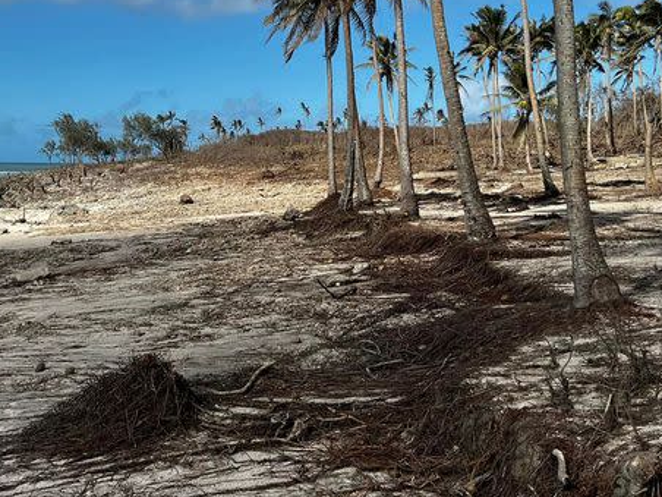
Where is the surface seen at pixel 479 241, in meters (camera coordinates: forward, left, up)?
(11.80, -2.53, 0.14)

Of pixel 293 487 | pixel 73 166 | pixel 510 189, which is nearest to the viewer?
pixel 293 487

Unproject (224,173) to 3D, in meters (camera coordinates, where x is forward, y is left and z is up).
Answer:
(48.97, 7.95, 5.57)

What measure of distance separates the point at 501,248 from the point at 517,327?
5043 mm

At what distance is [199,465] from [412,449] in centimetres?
133

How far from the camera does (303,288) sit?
9.96 m

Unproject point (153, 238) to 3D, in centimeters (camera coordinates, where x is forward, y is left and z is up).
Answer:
(1759, 480, 28)

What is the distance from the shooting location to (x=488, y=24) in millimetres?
38504

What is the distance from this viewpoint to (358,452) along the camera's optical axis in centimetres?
422

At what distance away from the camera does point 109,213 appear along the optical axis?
31.1 meters

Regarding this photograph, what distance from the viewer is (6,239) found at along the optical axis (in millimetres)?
19608

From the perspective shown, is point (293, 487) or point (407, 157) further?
point (407, 157)

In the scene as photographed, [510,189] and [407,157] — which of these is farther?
[510,189]

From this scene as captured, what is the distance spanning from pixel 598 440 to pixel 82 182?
180ft

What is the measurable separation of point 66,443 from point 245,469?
1338 mm

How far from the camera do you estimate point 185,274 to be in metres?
11.7

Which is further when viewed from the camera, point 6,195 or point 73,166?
point 73,166

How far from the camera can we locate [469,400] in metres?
4.53

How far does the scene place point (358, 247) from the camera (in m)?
13.5

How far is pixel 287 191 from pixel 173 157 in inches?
1073

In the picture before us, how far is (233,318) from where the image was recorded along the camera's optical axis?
324 inches

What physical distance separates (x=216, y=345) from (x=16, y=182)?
5694 cm

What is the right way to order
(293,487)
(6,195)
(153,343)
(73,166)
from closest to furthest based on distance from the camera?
(293,487) → (153,343) → (6,195) → (73,166)
